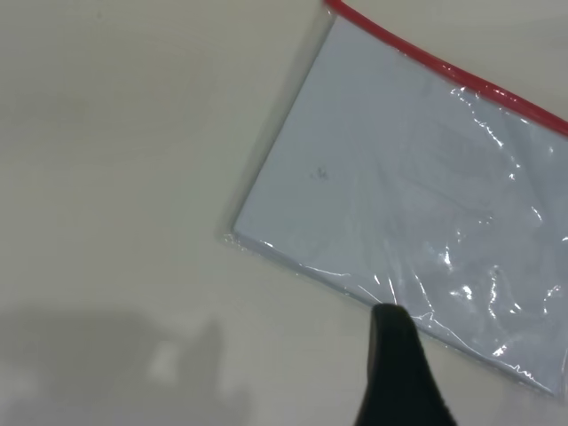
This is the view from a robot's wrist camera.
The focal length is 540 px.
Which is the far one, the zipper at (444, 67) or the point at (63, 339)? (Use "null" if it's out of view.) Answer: It would be the zipper at (444, 67).
